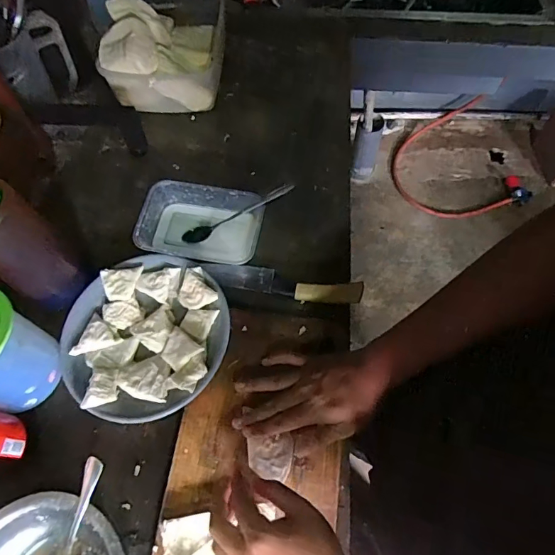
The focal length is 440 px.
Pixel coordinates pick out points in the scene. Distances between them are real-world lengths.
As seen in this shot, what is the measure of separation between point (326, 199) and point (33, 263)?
0.419m

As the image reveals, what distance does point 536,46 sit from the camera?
0.830m

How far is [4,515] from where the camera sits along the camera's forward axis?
17.94 inches

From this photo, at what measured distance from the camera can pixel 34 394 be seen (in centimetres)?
52.8

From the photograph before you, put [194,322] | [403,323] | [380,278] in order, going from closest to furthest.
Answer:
[403,323] < [194,322] < [380,278]

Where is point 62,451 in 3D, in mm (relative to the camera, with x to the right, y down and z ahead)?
(-264, 214, 538)

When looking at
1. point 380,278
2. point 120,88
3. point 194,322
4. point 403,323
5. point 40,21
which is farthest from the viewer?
point 380,278

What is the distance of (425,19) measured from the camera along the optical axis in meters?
0.859

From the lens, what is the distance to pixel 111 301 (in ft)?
1.938

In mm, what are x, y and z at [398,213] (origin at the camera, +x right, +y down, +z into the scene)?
(442, -232, 1599)

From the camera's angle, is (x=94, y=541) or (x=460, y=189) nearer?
(x=94, y=541)

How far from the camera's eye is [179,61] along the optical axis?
0.718 meters

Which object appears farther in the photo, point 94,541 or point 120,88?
point 120,88

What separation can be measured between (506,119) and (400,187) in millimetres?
524

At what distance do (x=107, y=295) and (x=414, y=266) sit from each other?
1154mm

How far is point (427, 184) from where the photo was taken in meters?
1.652

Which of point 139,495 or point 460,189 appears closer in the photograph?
point 139,495

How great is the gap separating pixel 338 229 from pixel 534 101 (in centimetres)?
141.5

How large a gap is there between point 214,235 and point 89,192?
0.715ft

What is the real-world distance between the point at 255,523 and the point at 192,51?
0.727 m

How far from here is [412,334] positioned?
46.5cm

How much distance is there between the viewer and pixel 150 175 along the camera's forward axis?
71.0cm

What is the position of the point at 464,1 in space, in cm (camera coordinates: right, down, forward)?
(49.9, -73.5, 116.6)
